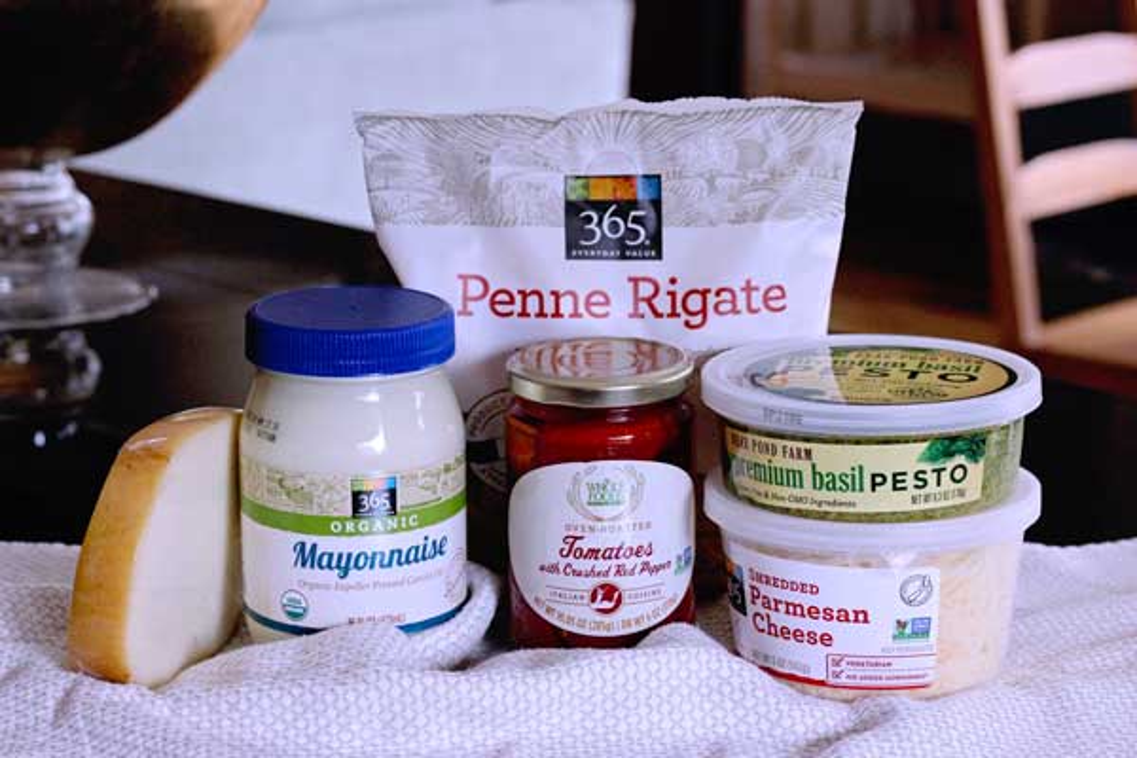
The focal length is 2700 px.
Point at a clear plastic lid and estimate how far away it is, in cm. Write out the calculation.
Pixel: (876, 533)
Edges: (717, 522), (1035, 518)
Apparent size = sqrt((1035 - 717)^2 + (522 - 518)^2) = 318 px
Physical size ≈ 11.5 cm
Depth = focal length * physical size / apparent size = 2700 * 11.5 / 318 = 97.6 cm
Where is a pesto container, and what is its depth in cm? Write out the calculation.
Pixel: (870, 427)
Edges: (722, 423), (1022, 427)
Apparent size = sqrt((1022 - 722)^2 + (427 - 423)^2) = 300 px
Physical size ≈ 10.8 cm
Depth = focal length * physical size / apparent size = 2700 * 10.8 / 300 = 97.2 cm
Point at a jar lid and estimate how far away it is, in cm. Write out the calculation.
Pixel: (870, 387)
Edges: (703, 383), (1041, 387)
Apparent size = sqrt((1041 - 703)^2 + (387 - 383)^2) = 338 px
Physical size ≈ 12.5 cm
Depth = focal length * physical size / apparent size = 2700 * 12.5 / 338 = 99.9 cm
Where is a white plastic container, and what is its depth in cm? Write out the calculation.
Pixel: (351, 465)
Edges: (351, 290), (351, 620)
Apparent size = 620 - 290 = 330 px
Physical size ≈ 11.9 cm
Depth = focal length * physical size / apparent size = 2700 * 11.9 / 330 = 97.4 cm
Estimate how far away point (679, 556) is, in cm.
100.2
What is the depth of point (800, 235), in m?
1.064
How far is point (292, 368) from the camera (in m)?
0.966
